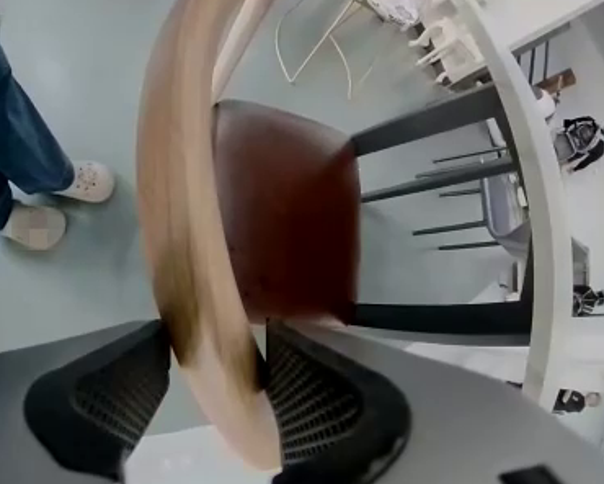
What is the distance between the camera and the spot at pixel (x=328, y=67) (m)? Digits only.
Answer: 1.112
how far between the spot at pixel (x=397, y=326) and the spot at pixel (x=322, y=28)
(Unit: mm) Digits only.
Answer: 1491
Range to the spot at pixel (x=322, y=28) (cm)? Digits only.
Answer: 112.7
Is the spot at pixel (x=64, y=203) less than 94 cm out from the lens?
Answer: yes
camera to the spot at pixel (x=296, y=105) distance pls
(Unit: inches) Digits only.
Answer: 38.2
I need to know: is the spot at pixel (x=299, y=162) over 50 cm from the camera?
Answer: no
